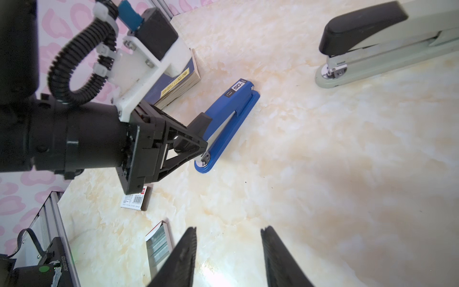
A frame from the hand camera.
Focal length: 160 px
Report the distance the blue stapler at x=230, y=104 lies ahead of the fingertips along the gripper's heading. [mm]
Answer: 168
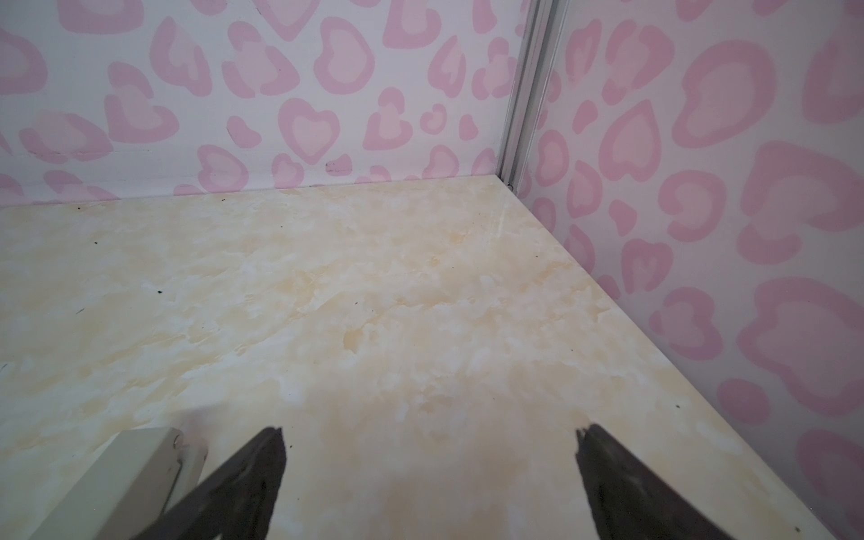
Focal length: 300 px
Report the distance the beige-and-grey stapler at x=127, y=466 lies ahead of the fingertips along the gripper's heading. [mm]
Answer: 24
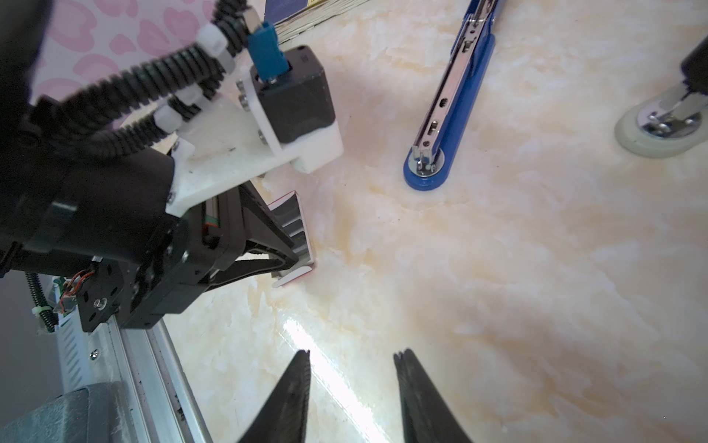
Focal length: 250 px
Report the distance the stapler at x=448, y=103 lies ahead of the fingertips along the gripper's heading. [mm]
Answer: 151
